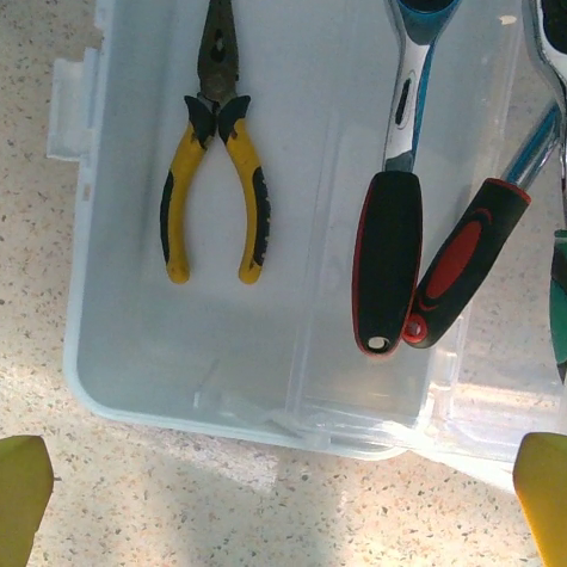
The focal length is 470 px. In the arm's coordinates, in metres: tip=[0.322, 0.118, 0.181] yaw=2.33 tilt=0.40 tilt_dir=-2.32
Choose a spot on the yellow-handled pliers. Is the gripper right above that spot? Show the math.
Yellow-handled pliers: pixel (180, 177)
Going straight down, the gripper lands at: (288, 328)
Gap right in the image ≈ -0.055 m
Gap up in the image ≈ 0.083 m
Image right, in the arm's axes = (cos(yaw), sin(yaw)) = (cos(2.33), sin(2.33)) = (-0.688, 0.725)
Image up, in the arm's axes = (-sin(yaw), cos(yaw)) = (-0.725, -0.688)
Move = gap right * image right + gap up * image up = -0.055 * (-0.688, 0.725) + 0.083 * (-0.725, -0.688) = (-0.022, -0.097) m
Target = tip + move = (0.322, 0.118) + (-0.022, -0.097) = (0.300, 0.021) m
Distance to move = sqrt((-0.022)^2 + (-0.097)^2) = 0.099 m
Lined up (within 0.02 m)? 0.099 >= 0.02, so no
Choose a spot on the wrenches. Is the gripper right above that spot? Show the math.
Wrenches: pixel (407, 102)
Going straight down, the gripper lands at: (288, 328)
Gap right in the image ≈ 0.044 m
Gap up in the image ≈ 0.095 m
Image right, in the arm's axes = (cos(yaw), sin(yaw)) = (cos(2.33), sin(2.33)) = (-0.688, 0.725)
Image up, in the arm's axes = (-sin(yaw), cos(yaw)) = (-0.725, -0.688)
Move = gap right * image right + gap up * image up = 0.044 * (-0.688, 0.725) + 0.095 * (-0.725, -0.688) = (-0.099, -0.033) m
Target = tip + move = (0.322, 0.118) + (-0.099, -0.033) = (0.223, 0.085) m
Distance to move = sqrt((-0.099)^2 + (-0.033)^2) = 0.104 m
Lined up (within 0.02 m)? 0.104 >= 0.02, so no
